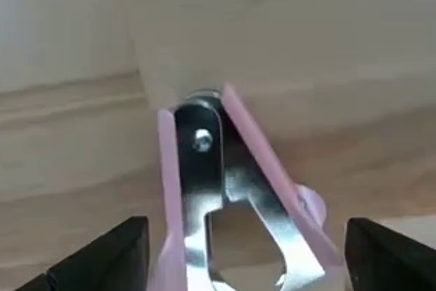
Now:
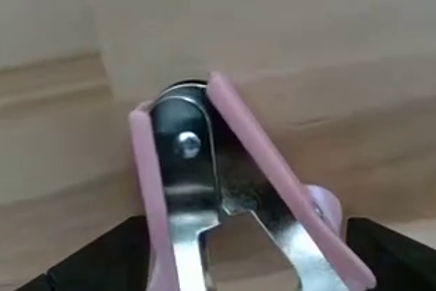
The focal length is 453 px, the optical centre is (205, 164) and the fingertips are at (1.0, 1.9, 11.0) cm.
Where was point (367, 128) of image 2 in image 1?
[356, 136]
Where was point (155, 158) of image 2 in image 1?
[175, 150]
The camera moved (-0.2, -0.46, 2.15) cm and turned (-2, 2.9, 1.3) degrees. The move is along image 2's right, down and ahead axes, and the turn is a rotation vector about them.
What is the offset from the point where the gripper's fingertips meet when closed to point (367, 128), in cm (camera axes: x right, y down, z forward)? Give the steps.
Match in image 1: (356, 136)
Lens distortion: small
With the camera's turn undone = (356, 136) rotated by (2, -2.9, -1.3) degrees = (330, 118)
Parallax in x = 330 - 367 = -37 px
Pixels from centre = 330 - 205 = 125 px
Depth = (focal length * move right - pixels from centre * move ahead) / parallax = (453 * (-0.2) - 125 * 2.15) / (-37) = (-90.6 - 268.75) / (-37) = -359.35 / (-37) = 9.7 cm
Right of the camera = (x - centre x) * depth / focal length = (367 - 205) * 9.7 / 453 = 3.5 cm
Down from the camera = (y - centre y) * depth / focal length = (128 - 164) * 9.7 / 453 = -0.8 cm
Offset = (right, down, depth) - fingertips = (3.5, -0.8, 9.7) - (1.0, 1.9, 11.0) = (2.5, -2.7, -1.3) cm
Between the fingers? no
